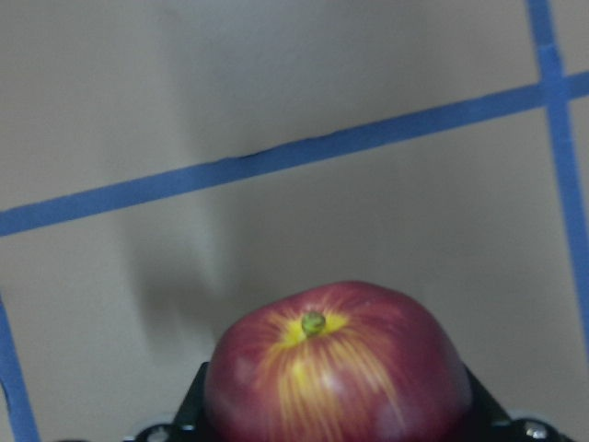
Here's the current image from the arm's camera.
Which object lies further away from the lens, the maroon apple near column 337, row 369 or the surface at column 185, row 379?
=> The farther one is the surface at column 185, row 379.
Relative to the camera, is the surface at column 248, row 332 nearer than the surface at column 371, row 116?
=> Yes
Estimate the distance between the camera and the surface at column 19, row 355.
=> That's 17.8 centimeters.
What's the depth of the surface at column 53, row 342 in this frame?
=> Looks like 17.8 centimeters.
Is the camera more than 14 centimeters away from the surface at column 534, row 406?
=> Yes
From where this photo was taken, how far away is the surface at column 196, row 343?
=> 18.1 centimeters from the camera.
